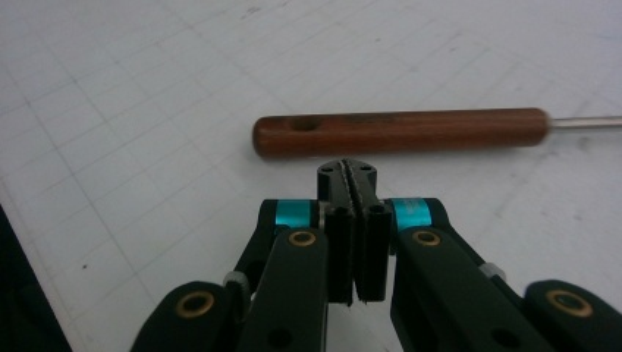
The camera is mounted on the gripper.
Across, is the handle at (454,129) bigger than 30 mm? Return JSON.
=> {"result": false}
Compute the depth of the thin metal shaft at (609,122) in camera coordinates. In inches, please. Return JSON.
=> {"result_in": 6.2}
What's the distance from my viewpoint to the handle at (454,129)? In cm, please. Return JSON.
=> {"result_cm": 13.9}
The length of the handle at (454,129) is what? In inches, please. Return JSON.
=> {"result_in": 5.0}
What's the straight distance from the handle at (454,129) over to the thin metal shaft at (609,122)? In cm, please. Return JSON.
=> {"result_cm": 8.8}
